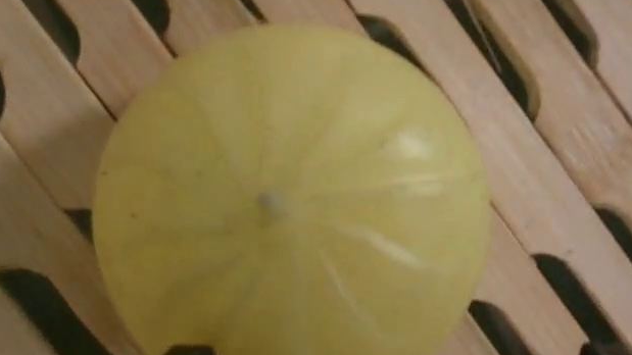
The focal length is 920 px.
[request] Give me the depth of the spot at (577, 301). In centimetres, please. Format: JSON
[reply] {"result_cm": 16.2}
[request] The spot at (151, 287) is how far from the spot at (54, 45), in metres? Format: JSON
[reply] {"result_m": 0.056}
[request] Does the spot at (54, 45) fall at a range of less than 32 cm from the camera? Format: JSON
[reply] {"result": true}
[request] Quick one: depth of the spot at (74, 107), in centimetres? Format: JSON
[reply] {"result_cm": 15.4}
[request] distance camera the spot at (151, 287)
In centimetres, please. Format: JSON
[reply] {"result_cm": 11.8}
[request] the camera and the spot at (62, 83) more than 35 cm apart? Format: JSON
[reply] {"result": false}
